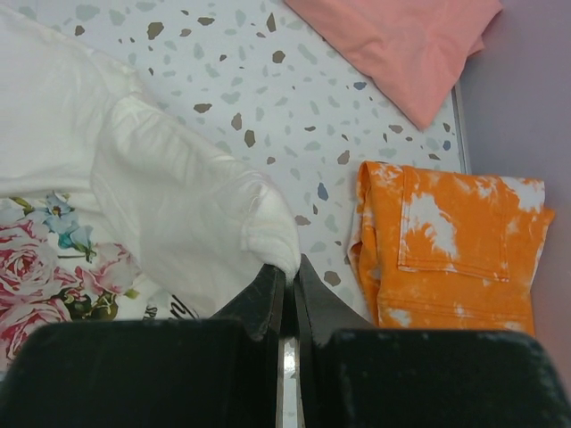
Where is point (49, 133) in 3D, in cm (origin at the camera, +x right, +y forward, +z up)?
(-22.8, 32.5, 8.1)

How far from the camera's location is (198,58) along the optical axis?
0.391m

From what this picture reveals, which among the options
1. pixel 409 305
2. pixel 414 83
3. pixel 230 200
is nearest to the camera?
pixel 230 200

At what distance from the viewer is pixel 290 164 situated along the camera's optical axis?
403 mm

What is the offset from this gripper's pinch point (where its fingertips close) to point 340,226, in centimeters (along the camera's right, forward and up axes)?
(5.7, 26.0, 0.9)

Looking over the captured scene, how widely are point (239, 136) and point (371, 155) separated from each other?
0.165 m

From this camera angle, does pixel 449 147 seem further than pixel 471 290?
Yes

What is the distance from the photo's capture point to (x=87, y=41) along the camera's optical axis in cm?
35.8

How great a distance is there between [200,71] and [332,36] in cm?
17.1

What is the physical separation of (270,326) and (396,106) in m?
0.446

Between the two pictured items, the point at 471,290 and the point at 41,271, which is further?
the point at 471,290

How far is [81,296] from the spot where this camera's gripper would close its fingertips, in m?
0.261

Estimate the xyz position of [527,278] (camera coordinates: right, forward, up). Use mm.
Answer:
(276, 407, -69)

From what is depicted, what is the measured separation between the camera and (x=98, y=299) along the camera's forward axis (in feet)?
1.059

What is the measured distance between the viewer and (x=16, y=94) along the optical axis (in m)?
0.323

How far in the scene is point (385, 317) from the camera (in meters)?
0.365

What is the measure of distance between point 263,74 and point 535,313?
17.64 inches

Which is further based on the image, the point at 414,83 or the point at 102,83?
the point at 414,83

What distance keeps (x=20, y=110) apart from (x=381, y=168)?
362 millimetres

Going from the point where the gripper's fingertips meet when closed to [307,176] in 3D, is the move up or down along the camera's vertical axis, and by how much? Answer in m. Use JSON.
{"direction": "up", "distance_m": 0.068}

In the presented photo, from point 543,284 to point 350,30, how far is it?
15.46 inches

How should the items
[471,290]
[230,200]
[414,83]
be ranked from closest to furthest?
[230,200], [471,290], [414,83]

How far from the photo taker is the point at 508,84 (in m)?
0.475

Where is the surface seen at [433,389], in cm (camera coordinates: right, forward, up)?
(1.2, 3.0, -1.5)

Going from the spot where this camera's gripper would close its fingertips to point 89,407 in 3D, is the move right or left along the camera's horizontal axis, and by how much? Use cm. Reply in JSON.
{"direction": "left", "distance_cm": 1.6}

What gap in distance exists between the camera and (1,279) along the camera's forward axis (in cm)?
29.1

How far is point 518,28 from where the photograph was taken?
462 millimetres
